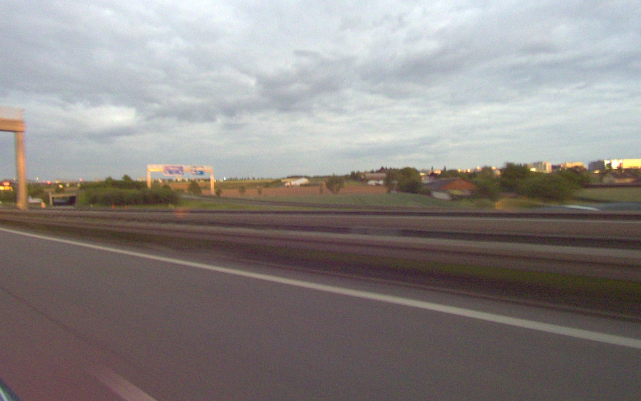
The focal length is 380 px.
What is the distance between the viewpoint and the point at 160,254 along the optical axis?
451 inches

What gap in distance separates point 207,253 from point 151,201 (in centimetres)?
6796

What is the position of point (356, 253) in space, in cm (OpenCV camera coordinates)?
(69, 99, 744)

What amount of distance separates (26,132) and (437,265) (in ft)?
121

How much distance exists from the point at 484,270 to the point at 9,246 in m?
16.9

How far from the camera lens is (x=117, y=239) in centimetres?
1521

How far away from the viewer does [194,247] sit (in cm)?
1384

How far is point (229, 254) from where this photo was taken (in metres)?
11.2

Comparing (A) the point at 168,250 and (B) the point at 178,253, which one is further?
(A) the point at 168,250

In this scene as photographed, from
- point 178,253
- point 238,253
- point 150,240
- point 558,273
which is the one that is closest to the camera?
point 558,273

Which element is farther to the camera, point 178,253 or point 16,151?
point 16,151

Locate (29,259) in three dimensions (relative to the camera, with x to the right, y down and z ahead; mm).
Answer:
(-8334, 1650, 10435)

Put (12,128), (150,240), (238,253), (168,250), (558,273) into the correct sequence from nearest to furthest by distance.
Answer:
(558,273)
(238,253)
(168,250)
(150,240)
(12,128)

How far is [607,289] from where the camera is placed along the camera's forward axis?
226 inches

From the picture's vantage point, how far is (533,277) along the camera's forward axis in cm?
633

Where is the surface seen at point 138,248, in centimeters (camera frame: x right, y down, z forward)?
(-635, 161, 1289)

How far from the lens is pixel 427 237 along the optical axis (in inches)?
386

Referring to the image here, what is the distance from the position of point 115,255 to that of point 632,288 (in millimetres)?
12277

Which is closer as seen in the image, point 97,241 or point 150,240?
point 150,240

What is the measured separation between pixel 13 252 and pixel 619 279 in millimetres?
15545

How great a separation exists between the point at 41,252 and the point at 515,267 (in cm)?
1418

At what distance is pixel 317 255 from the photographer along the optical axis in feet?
31.5

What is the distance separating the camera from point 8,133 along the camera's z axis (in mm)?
30329
